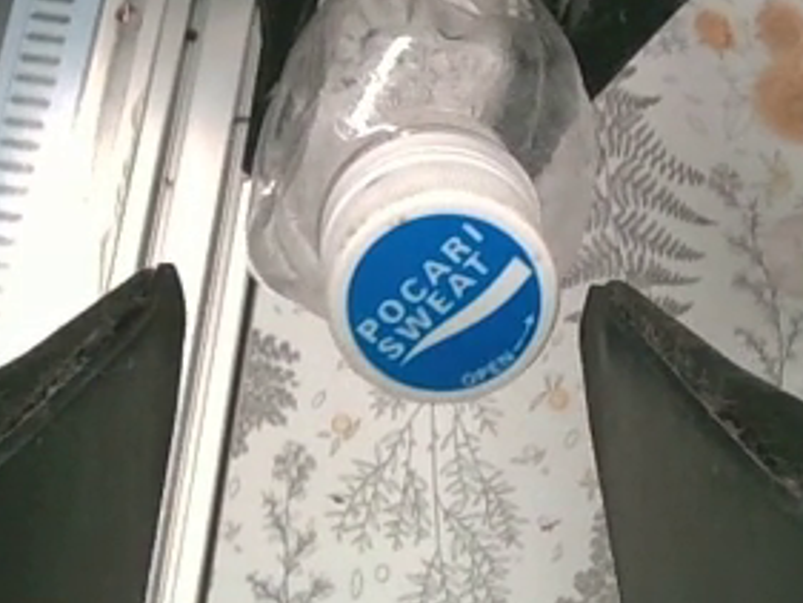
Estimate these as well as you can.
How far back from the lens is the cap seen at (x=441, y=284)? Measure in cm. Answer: 13.6 cm
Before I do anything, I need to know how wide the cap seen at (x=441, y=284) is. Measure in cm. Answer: 2.7 cm
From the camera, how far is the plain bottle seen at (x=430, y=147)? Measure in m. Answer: 0.154 m
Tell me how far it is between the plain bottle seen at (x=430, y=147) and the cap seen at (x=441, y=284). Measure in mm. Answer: 25 mm
